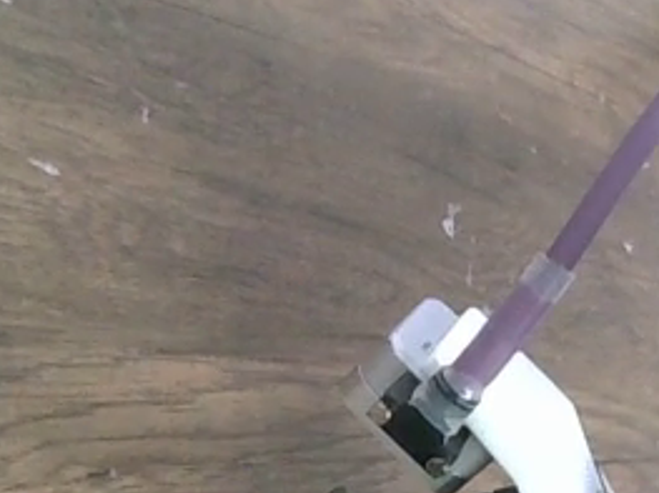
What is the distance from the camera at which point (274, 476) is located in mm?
328

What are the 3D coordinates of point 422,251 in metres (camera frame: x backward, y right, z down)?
(-0.435, 0.041, 0.003)

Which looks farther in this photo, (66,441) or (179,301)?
(179,301)

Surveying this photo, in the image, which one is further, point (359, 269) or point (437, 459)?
point (359, 269)

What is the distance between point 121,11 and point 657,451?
0.362 metres

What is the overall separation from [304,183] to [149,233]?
8.5cm

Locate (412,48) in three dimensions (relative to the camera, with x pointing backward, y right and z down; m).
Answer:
(-0.489, 0.041, -0.096)

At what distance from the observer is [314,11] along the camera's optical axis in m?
0.441

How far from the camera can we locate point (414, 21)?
500mm

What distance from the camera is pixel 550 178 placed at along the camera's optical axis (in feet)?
1.790

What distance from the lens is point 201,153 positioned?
35.8 centimetres

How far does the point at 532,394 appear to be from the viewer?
0.800 feet

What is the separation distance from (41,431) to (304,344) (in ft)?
0.375

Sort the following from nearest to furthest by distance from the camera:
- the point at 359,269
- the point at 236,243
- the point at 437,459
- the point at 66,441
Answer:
the point at 437,459, the point at 66,441, the point at 236,243, the point at 359,269

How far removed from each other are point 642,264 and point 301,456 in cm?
32.9

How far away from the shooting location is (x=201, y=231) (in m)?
0.345

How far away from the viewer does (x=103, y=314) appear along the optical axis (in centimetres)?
30.3

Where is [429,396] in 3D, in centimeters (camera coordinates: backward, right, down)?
(-22.9, 2.4, 3.5)

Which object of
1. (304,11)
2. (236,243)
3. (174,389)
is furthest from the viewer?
(304,11)

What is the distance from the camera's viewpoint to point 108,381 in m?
0.296

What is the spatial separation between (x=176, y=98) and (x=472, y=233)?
0.171 m

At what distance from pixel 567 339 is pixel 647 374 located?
8.0 cm

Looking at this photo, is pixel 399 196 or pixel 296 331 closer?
pixel 296 331
